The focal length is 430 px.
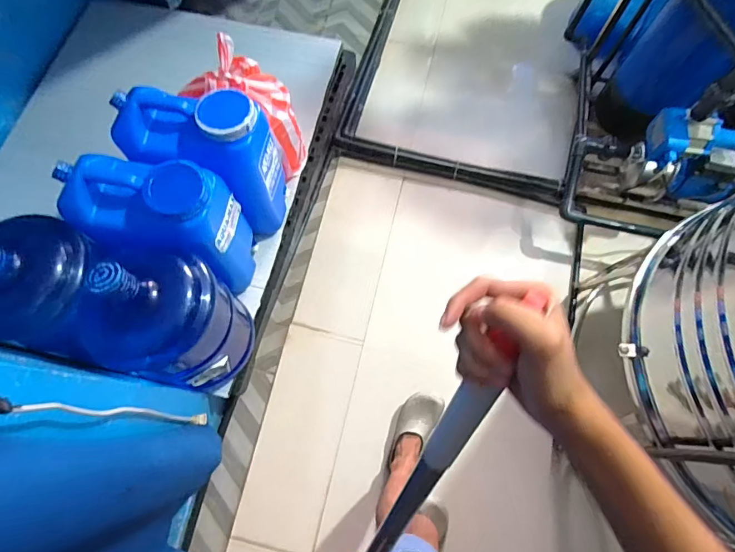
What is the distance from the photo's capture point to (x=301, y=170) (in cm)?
126.7

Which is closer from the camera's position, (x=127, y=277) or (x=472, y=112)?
(x=127, y=277)

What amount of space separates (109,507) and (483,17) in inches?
78.00

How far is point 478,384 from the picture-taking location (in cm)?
30.9

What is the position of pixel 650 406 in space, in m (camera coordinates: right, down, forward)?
(0.531, 0.245, 0.810)

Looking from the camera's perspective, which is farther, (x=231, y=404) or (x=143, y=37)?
(x=143, y=37)

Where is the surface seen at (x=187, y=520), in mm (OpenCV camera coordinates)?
(-449, 606, 1074)

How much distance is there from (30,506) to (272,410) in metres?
0.668

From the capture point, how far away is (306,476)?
1.179 meters

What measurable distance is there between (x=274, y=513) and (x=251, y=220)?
30.18 inches

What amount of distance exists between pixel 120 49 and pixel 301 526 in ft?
5.275

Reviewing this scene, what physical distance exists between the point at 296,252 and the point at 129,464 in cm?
72.9

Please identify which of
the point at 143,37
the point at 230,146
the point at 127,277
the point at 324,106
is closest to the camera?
the point at 127,277

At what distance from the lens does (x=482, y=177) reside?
57.33 inches

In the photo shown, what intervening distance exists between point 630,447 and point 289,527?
1.077 metres

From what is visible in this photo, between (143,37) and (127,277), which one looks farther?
(143,37)

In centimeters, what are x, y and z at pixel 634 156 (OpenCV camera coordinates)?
(75.4, -33.8, 121.9)

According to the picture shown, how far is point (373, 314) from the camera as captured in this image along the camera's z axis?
52.88 inches

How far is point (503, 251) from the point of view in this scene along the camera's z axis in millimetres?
1395

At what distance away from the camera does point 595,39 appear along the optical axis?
1467mm

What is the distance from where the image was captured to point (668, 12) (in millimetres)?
1162

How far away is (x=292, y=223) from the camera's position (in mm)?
1259

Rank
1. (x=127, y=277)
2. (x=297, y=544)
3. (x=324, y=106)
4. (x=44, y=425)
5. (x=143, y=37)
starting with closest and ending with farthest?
(x=44, y=425)
(x=127, y=277)
(x=297, y=544)
(x=324, y=106)
(x=143, y=37)
